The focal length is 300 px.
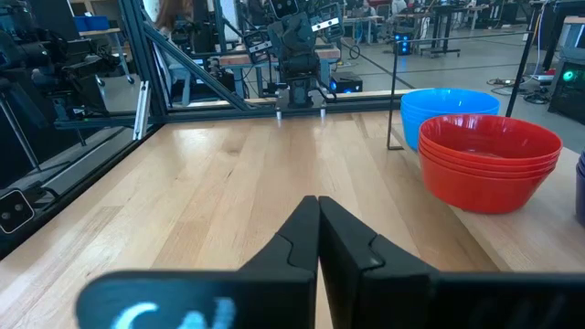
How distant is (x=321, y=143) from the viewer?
573 millimetres

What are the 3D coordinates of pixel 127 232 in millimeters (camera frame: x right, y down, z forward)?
(-205, 89, 365)

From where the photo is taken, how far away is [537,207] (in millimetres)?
314

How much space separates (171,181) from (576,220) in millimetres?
515

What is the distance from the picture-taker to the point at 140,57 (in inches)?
26.23

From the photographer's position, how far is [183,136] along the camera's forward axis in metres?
0.656

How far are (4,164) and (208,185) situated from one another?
2230 mm

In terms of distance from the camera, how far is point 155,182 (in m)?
0.475

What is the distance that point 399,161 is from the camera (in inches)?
19.32

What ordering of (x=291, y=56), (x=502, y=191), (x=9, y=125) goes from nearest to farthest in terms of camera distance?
(x=502, y=191) < (x=291, y=56) < (x=9, y=125)

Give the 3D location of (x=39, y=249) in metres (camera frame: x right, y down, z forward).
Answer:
(-0.300, 0.105, 0.347)

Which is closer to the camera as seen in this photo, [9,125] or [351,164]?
[351,164]

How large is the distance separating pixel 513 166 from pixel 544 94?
3367 mm

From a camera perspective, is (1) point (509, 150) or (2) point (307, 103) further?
(2) point (307, 103)

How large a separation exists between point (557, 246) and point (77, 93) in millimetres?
920

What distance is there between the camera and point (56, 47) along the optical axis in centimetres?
67.0

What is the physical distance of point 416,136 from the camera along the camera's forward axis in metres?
0.415

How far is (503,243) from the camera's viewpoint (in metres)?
0.274

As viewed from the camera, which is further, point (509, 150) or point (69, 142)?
point (69, 142)

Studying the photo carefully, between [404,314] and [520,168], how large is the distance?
0.939 ft

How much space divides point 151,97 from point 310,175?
465 millimetres

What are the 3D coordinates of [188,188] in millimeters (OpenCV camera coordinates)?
(-157, 42, 450)

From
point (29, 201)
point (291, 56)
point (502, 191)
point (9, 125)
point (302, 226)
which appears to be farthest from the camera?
point (9, 125)
